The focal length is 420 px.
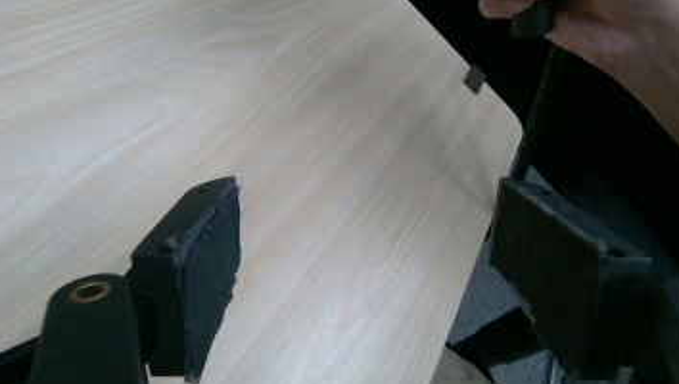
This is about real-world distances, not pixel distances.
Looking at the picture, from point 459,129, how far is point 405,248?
0.159 meters

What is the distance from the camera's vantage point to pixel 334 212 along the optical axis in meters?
0.279

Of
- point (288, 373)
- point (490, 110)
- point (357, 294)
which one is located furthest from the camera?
point (490, 110)

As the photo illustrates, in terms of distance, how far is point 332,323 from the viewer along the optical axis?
24.4 centimetres

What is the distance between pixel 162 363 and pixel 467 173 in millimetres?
344

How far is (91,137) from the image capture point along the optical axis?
214 millimetres

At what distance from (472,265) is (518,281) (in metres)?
0.249

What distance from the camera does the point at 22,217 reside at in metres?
0.183

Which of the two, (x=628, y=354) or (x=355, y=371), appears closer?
(x=628, y=354)

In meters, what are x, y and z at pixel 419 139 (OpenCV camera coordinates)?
(0.069, -0.046, 0.362)

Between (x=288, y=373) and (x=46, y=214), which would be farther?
(x=288, y=373)

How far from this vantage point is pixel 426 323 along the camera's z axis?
0.280 meters

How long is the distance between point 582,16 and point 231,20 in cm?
23.7

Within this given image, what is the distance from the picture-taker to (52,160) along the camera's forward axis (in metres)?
0.200

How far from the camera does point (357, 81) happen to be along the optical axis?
1.152 feet

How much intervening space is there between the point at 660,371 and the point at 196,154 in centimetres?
22.8

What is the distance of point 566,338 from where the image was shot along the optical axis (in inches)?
3.00

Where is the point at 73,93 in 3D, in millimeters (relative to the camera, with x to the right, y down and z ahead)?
(-143, -53, 219)

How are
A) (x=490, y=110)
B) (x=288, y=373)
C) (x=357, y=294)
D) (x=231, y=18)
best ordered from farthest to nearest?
(x=490, y=110)
(x=231, y=18)
(x=357, y=294)
(x=288, y=373)

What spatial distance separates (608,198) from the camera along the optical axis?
40.4 cm

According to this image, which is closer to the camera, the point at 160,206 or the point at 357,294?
the point at 160,206

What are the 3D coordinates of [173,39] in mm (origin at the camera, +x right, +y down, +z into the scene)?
(-110, -101, 269)

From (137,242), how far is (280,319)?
3.35 inches
